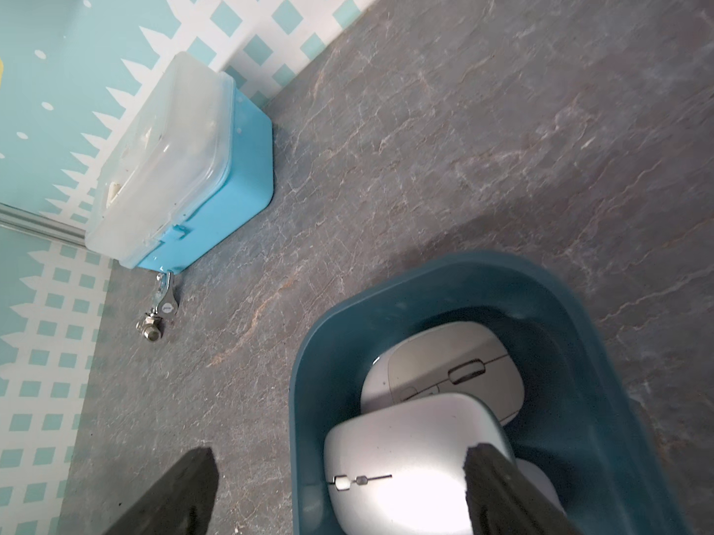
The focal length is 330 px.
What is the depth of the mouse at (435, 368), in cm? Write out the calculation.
Physical size ≈ 8.1 cm
Edges: (373, 363), (520, 376)
Apparent size = √((520 - 373)² + (376 - 363)²) = 148 px
Distance from the camera = focal length · physical size / apparent size = 330 · 8.1 / 148 = 18.1 cm
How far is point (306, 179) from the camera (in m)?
0.372
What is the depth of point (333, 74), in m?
0.386
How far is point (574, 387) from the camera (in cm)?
16.7
